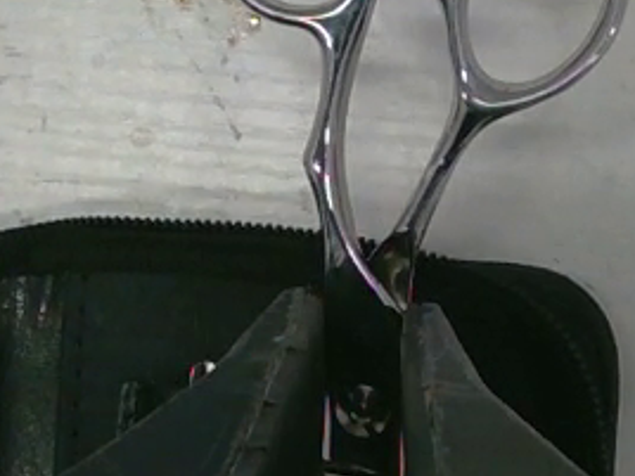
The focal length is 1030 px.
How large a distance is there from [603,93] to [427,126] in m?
0.031

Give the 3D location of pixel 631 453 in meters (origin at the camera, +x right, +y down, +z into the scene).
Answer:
(0.054, 0.037, 0.174)

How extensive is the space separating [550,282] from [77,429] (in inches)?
3.26

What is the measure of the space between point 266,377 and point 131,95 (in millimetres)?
88

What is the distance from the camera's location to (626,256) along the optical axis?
0.572ft

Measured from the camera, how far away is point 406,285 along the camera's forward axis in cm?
14.8

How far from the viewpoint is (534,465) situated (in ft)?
0.279

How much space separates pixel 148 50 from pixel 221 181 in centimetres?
2.6

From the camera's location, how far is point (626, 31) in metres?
0.174

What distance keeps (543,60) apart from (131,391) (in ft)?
0.295

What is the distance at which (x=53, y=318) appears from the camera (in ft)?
0.577

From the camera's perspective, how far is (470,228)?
0.177 meters

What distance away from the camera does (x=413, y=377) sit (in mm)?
112

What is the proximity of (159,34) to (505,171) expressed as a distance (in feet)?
0.214

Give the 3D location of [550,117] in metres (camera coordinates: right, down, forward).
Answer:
(0.041, -0.021, 0.175)

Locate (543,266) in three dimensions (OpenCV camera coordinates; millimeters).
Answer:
(39, 5, 176)

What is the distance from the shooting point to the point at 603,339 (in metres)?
0.171

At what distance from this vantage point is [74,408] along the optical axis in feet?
0.576
